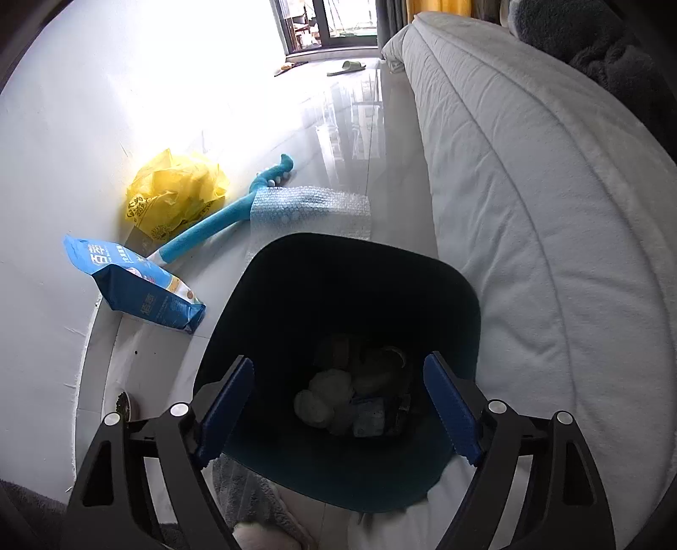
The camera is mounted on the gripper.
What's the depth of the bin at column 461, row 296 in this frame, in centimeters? 20.5 cm
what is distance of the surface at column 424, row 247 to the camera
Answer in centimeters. 55.2 cm
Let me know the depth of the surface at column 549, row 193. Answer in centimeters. 10.4 cm
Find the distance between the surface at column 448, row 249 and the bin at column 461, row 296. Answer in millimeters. 91 mm
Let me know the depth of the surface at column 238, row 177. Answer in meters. 0.773 m
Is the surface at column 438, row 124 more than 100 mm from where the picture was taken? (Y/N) Y
